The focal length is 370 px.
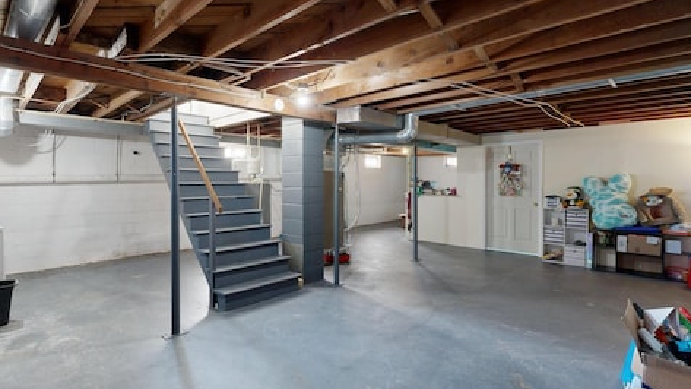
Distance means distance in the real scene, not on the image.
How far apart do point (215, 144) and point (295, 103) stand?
1821 mm

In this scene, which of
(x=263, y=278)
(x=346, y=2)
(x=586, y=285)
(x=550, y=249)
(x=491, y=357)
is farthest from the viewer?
(x=550, y=249)

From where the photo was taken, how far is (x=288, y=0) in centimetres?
201

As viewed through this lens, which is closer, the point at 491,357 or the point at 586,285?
the point at 491,357

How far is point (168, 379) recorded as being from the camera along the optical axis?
2420 millimetres

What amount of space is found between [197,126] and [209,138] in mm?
249

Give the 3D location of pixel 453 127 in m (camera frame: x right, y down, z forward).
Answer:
(1.88, -1.19, 6.73)

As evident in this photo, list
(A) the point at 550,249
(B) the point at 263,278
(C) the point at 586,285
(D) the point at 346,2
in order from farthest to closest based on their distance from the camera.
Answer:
(A) the point at 550,249 > (C) the point at 586,285 > (B) the point at 263,278 > (D) the point at 346,2

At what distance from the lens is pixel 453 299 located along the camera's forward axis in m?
4.31

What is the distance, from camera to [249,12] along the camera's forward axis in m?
2.33

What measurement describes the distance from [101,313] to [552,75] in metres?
4.84

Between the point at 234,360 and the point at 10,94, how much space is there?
3573 millimetres

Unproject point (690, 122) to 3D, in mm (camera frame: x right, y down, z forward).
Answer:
(4794, -1033, 5624)

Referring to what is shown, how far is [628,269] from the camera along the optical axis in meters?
5.83

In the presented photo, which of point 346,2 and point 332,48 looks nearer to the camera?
point 346,2

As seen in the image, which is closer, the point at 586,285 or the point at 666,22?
the point at 666,22

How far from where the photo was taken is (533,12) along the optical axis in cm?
238

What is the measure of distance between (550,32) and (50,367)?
426 cm

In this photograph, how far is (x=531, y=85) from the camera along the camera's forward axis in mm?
3924

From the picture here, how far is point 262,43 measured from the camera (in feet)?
9.86

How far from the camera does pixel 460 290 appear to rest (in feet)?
15.3

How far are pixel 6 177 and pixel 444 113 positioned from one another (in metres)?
6.34

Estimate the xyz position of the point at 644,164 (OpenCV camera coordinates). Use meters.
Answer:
(4.42, -0.46, 5.95)
